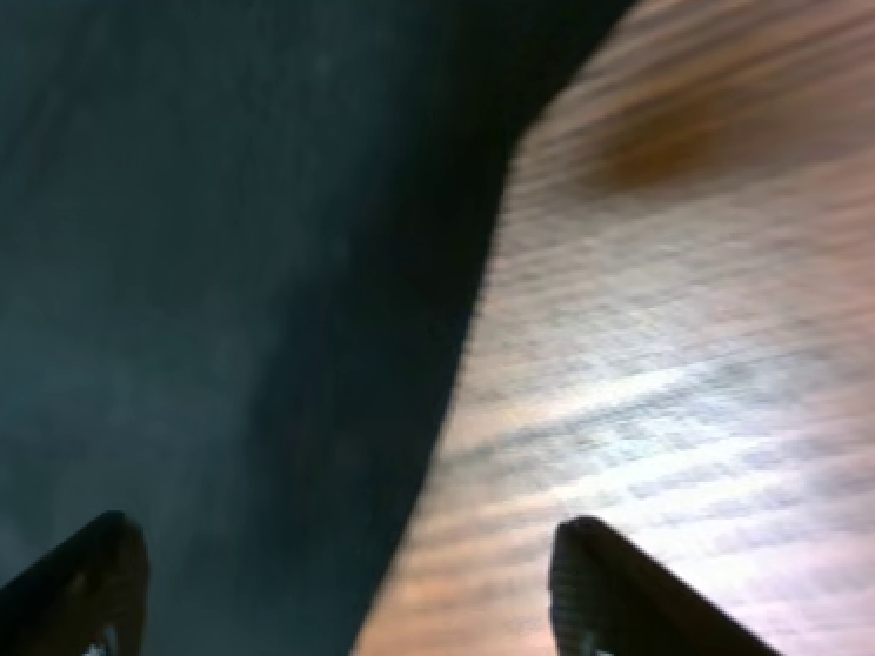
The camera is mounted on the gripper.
Prompt: If I wanted my jaws lined up with the black fabric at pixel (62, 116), how far would I slide sideways?
Response: 6.0 centimetres left or so.

Prompt: Along the direction of approach, how far does the black fabric lie ahead of the tips?
Response: Approx. 8.8 centimetres.

